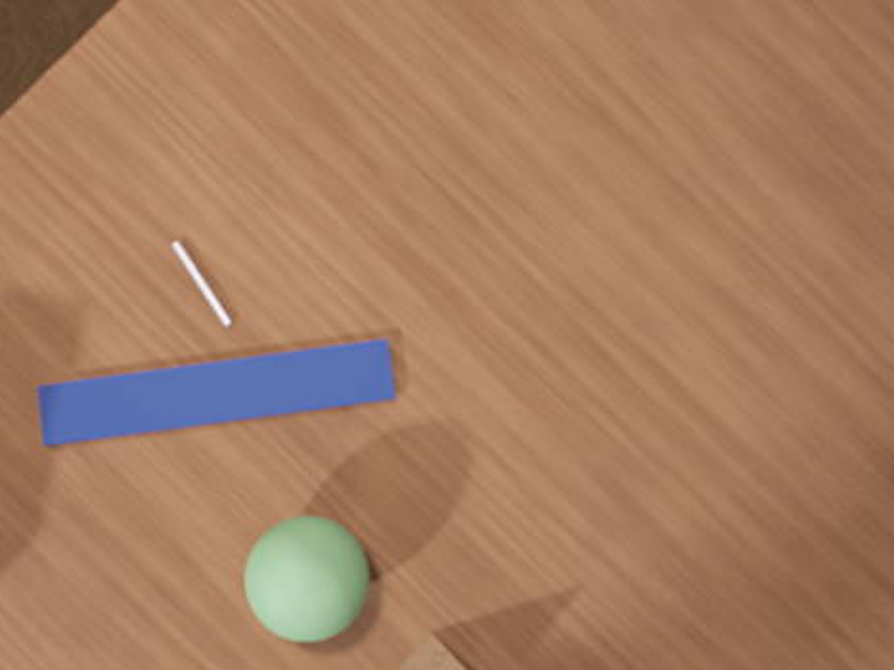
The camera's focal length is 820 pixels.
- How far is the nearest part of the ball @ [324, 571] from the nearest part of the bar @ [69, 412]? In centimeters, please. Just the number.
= 5
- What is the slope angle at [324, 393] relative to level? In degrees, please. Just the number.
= 0
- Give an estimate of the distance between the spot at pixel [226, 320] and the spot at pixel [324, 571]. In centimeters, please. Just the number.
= 14
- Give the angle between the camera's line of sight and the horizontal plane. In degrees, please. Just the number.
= 80
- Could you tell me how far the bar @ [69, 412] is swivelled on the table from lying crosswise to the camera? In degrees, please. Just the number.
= 8
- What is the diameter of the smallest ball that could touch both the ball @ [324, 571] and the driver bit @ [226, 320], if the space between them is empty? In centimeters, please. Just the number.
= 10
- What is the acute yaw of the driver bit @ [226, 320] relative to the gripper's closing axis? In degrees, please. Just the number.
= 55
